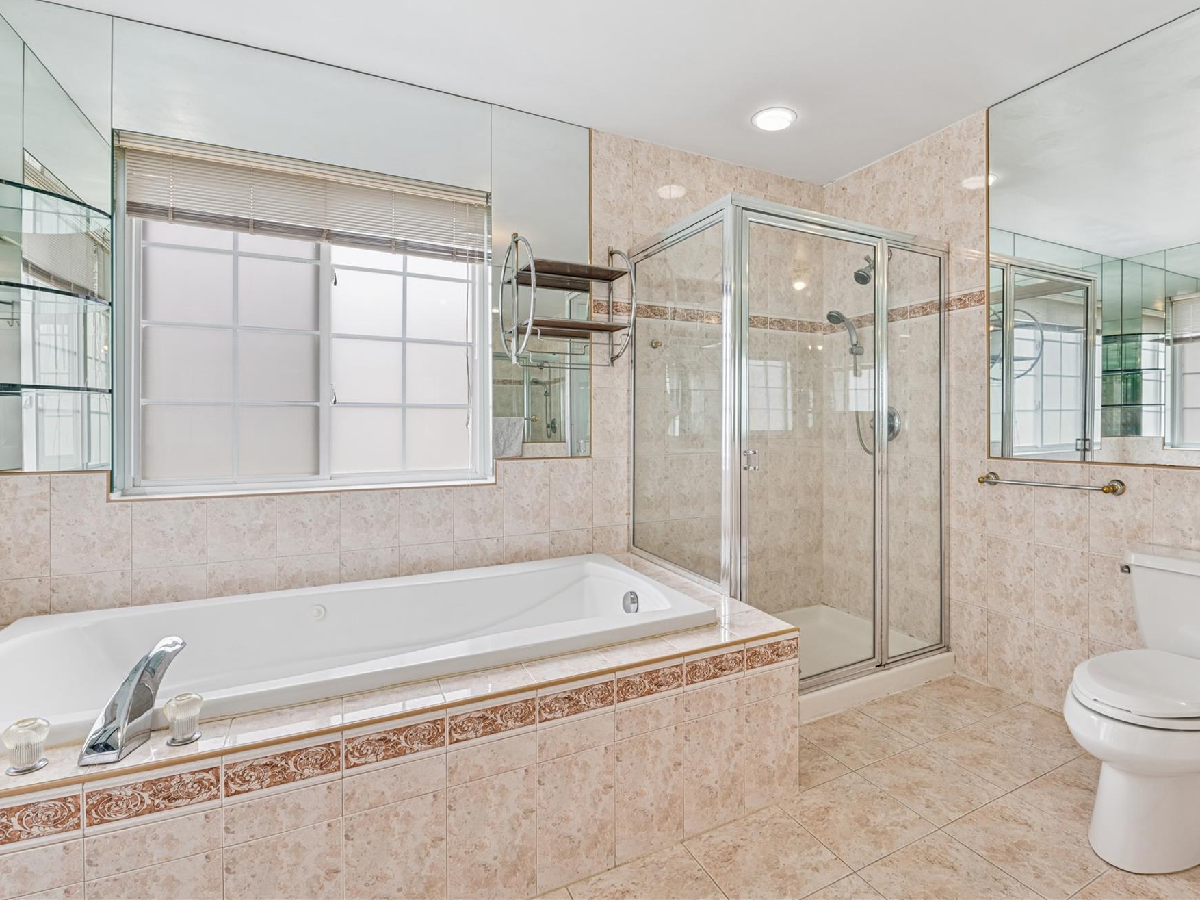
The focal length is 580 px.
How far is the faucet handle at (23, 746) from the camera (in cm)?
105.2
